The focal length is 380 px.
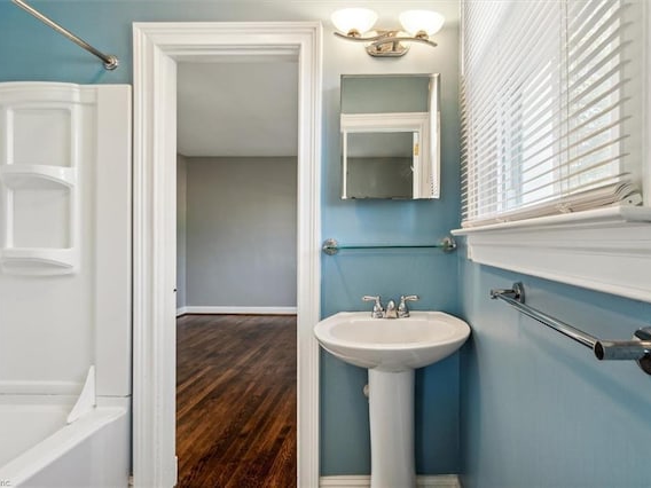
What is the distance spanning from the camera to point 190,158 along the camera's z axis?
6025 mm

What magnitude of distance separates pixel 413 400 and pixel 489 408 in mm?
332

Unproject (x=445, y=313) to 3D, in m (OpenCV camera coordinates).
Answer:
(0.53, 0.31, 1.68)

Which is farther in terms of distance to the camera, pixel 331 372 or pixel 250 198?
pixel 250 198

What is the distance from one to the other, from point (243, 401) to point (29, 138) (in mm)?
1977

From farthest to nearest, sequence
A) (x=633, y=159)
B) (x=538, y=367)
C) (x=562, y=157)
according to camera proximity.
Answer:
1. (x=538, y=367)
2. (x=562, y=157)
3. (x=633, y=159)

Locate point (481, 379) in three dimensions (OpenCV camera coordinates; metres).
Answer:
(0.56, 0.49, 1.36)

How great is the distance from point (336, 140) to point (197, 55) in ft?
2.44

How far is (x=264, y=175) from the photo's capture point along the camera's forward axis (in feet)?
19.5

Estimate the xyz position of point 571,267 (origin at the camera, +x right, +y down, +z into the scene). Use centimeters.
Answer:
(45, 4, 68)

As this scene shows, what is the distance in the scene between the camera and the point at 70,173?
1.70m

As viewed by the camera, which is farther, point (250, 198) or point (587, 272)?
point (250, 198)

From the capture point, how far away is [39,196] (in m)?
1.74

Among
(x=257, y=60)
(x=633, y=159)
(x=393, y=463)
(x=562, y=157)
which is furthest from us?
(x=257, y=60)

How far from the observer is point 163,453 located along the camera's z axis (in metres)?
1.76

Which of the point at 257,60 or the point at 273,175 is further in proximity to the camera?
the point at 273,175

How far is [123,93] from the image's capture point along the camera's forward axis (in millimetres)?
1711

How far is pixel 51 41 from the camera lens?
1761 mm

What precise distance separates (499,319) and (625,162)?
708 mm

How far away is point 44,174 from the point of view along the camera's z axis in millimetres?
1658

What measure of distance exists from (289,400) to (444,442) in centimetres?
127

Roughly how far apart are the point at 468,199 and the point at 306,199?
2.22 feet

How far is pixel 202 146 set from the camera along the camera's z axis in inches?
212
